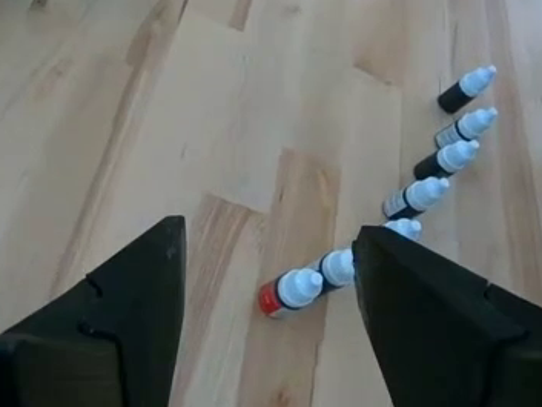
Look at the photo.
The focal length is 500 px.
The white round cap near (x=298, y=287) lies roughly 5.4 in from the fingertips.
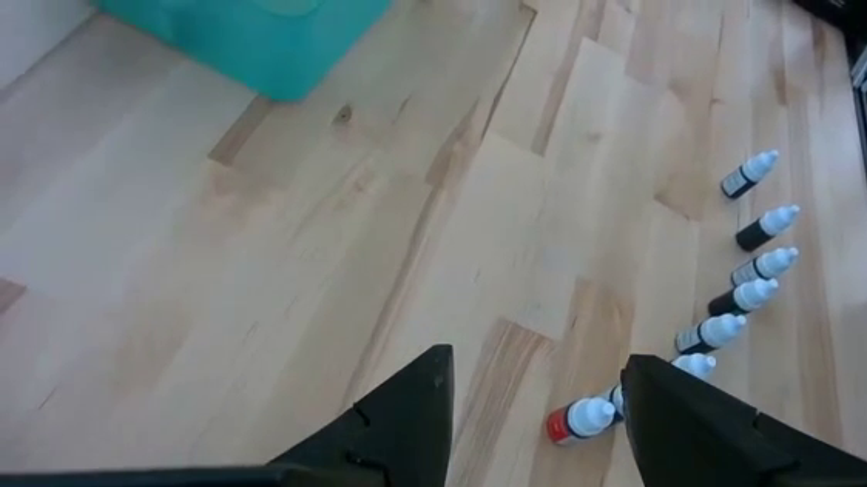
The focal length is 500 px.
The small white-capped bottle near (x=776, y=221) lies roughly 12.4 in from the fingertips.
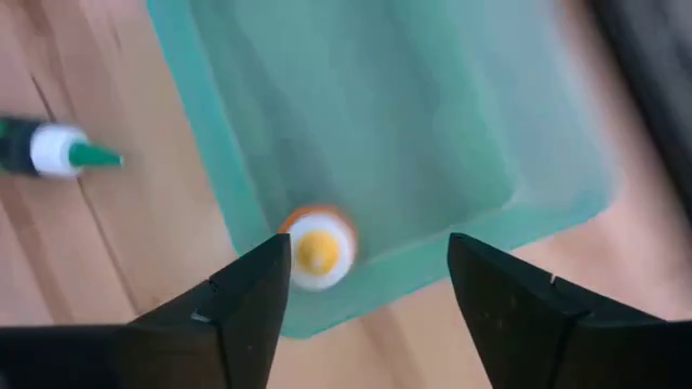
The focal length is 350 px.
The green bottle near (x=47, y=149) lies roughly 7.5 in from the fingertips.
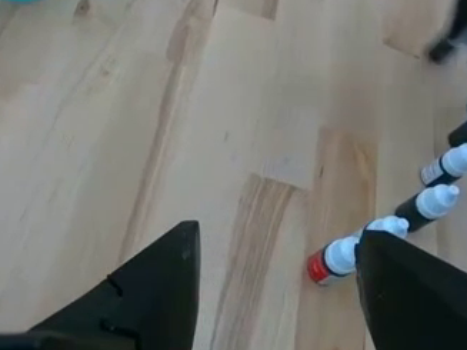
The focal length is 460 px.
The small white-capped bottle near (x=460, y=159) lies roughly 8.4 in from the fingertips.
